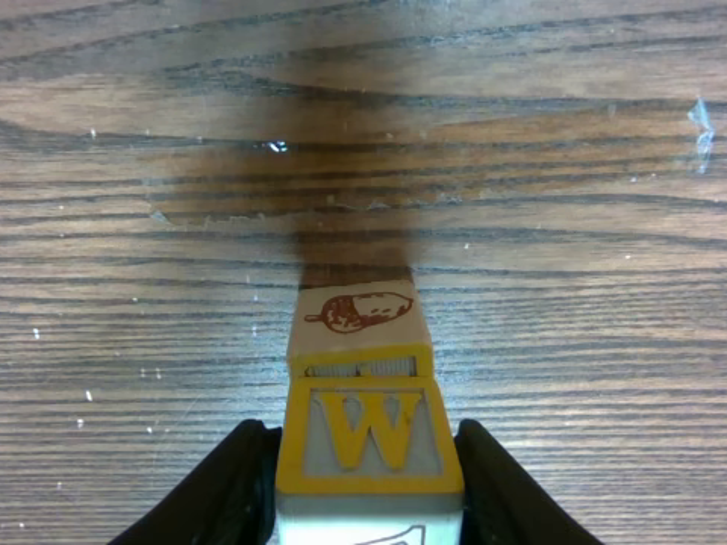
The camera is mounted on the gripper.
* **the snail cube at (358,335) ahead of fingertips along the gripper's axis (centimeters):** 2
